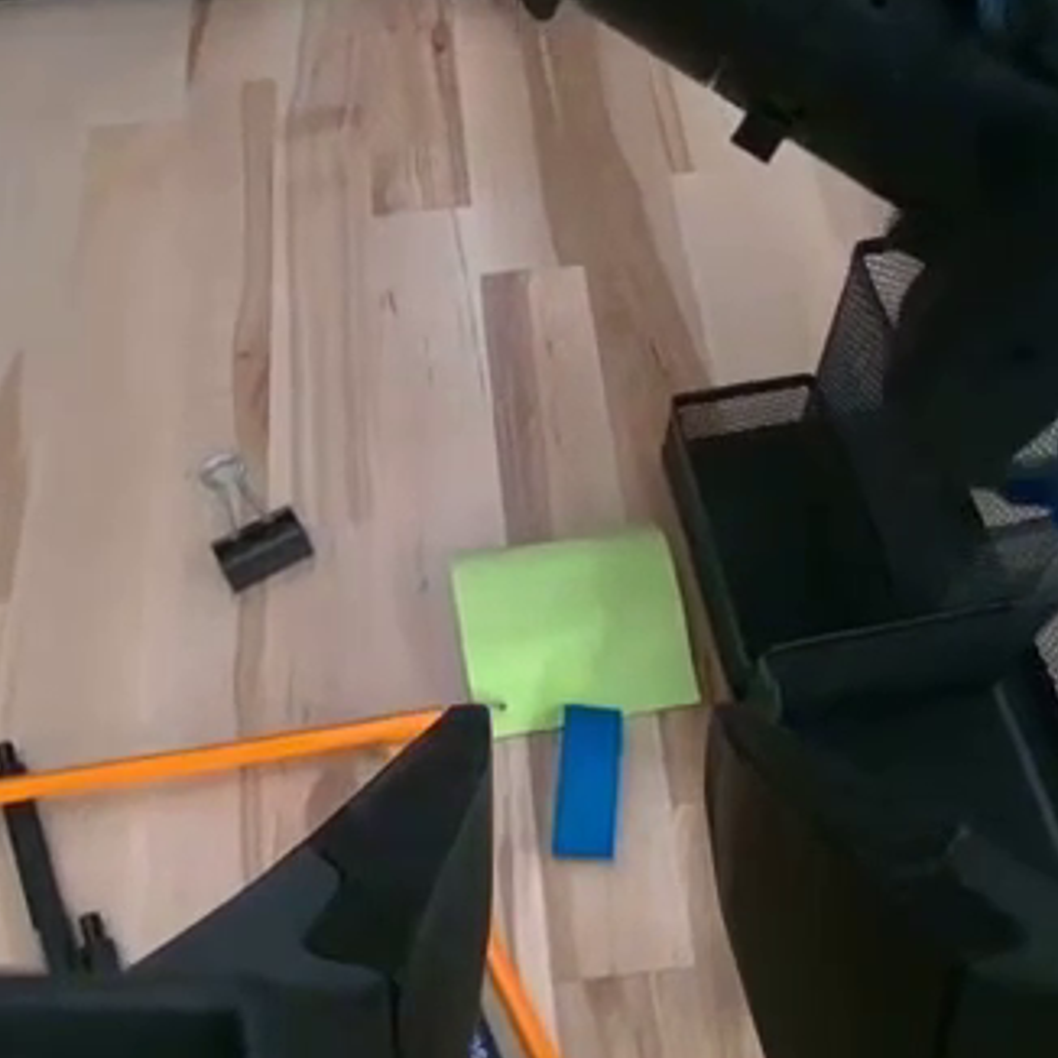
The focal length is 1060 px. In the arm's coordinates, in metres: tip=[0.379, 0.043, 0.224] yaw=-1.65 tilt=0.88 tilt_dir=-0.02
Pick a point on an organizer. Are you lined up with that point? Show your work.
Organizer: pixel (981, 692)
Where the gripper would land if it went straight down: (612, 1018)
Error right in the image ≈ 0.127 m
Error up in the image ≈ 0.099 m
Image right, in the arm's axes = (cos(yaw), sin(yaw)) = (cos(-1.65), sin(-1.65)) = (-0.079, -0.997)
Image up, in the arm's axes = (-sin(yaw), cos(yaw)) = (0.997, -0.079)
Move = error right · image right + error up · image up = 0.127 · (-0.079, -0.997) + 0.099 · (0.997, -0.079) = (0.089, -0.134) m
Target = tip + move = (0.379, 0.043) + (0.089, -0.134) = (0.468, -0.091) m
Length of the move = √(0.089² + (-0.134)²) = 0.161 m
Lined up (within 0.02 m)? 0.161 ≥ 0.02, so no
